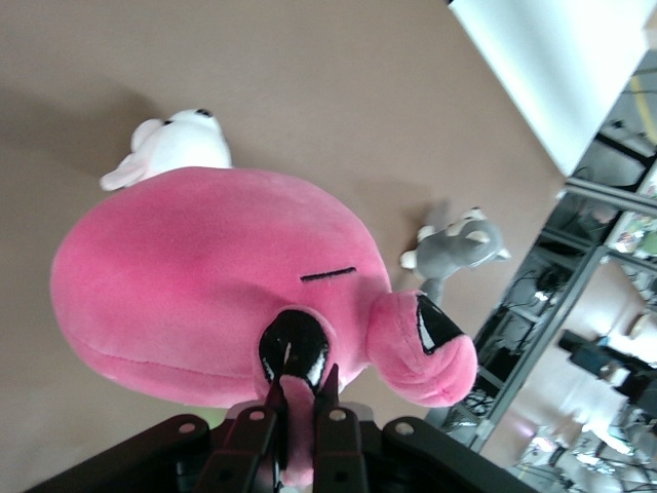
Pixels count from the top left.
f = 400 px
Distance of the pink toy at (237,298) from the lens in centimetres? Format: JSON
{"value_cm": 16.7}
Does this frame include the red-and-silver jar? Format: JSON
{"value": false}
